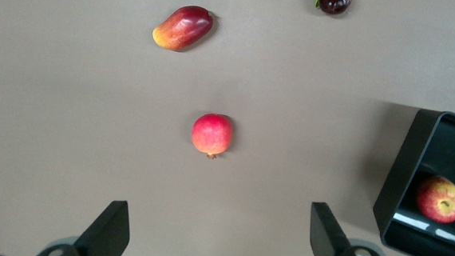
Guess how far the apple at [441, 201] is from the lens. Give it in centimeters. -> 51.5 cm
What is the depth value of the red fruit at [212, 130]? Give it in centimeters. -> 57.6 cm
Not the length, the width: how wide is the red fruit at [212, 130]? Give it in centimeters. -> 8.0 cm
